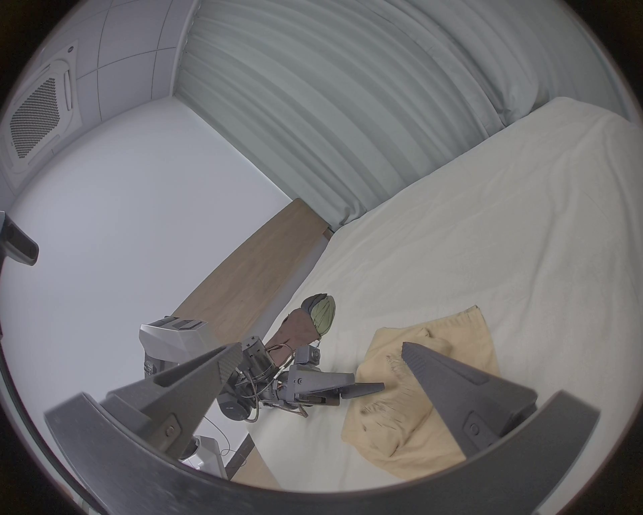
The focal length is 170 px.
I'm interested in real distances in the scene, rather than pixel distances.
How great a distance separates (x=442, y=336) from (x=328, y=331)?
386 millimetres

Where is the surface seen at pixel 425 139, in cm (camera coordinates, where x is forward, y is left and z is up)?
(80.1, -61.3, 69.3)

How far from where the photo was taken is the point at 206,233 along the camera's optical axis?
41.56 inches

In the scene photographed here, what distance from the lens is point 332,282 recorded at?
0.83 m

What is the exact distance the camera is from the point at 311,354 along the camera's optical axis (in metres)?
0.26

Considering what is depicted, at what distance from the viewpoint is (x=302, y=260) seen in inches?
52.12

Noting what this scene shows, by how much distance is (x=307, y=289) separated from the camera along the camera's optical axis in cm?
99.6

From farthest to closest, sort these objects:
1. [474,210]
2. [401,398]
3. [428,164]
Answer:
[428,164], [474,210], [401,398]

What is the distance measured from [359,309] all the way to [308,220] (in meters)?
1.10

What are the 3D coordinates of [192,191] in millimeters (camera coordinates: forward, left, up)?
(1075, 968, 499)

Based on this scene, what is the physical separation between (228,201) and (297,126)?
2.513 feet

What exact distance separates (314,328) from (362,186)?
1064mm

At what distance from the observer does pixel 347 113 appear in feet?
2.95

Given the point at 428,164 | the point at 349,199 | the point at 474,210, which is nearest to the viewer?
the point at 474,210

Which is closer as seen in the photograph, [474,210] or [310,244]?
[474,210]

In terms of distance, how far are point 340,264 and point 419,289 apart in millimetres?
556

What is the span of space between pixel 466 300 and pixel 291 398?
1.129 feet

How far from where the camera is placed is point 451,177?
0.65 m

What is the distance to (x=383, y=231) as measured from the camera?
2.668 ft

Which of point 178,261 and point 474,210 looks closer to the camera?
point 474,210

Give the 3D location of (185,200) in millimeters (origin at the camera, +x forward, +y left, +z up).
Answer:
(1030, 984, 418)

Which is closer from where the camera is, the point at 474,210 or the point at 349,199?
the point at 474,210

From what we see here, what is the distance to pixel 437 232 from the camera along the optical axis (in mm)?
488
